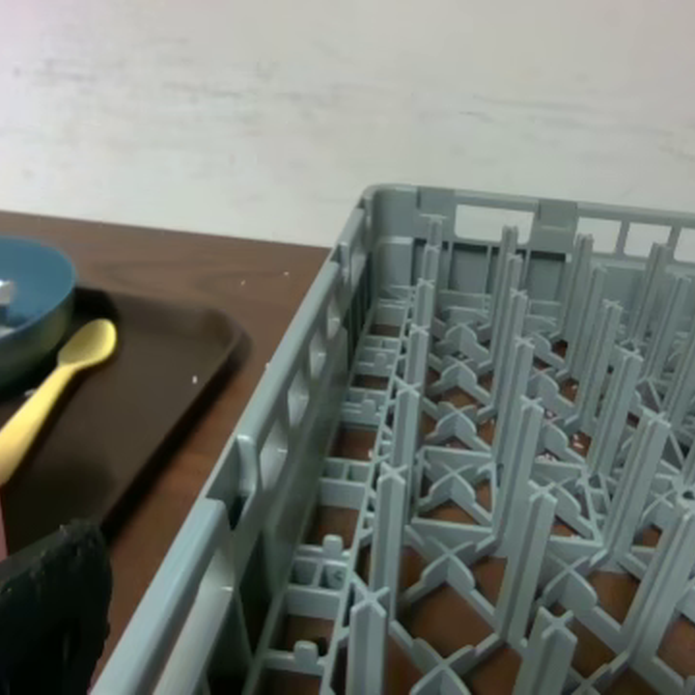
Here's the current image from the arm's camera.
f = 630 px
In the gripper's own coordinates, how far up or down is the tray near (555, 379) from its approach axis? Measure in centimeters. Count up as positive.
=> -12.7
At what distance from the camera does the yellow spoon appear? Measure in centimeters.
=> 42.2
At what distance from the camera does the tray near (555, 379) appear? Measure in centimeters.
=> 42.6
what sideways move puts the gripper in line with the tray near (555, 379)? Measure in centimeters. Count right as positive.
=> 10.0
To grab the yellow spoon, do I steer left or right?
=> left
